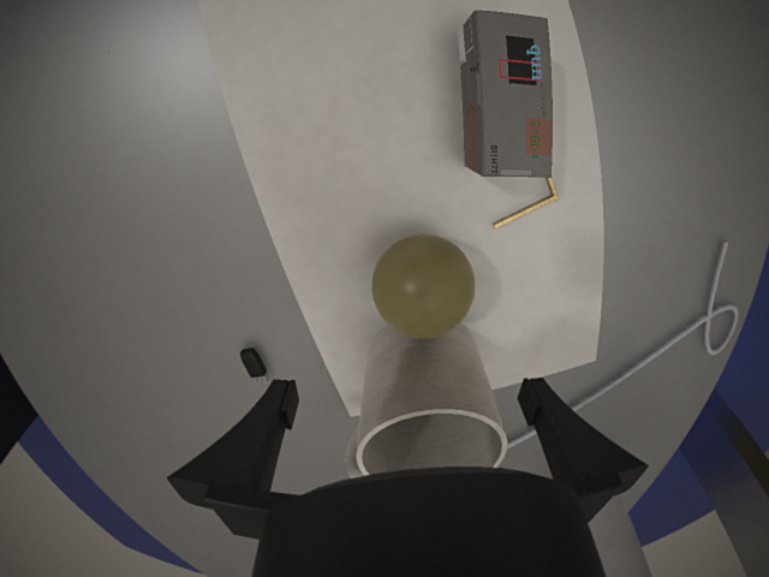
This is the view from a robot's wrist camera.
> Tell me the along-axis distance from the gripper's tips to pixel (200, 34).
11.1 centimetres
> What's the lateral misalignment of pixel (200, 34) relative to the jaws?
Left 12.1 centimetres
> How far ahead along the tool axis is the mug seen at (425, 390) from the TCP?
3.4 centimetres
> How far forward must the end effector still travel before its fingertips draw level with the hex key seen at (530, 207)?
10.3 centimetres
> please estimate depth for the plug seen at (254, 364)
24.1 centimetres
> left or right to line up w/ the hex key seen at (530, 207)?
Right
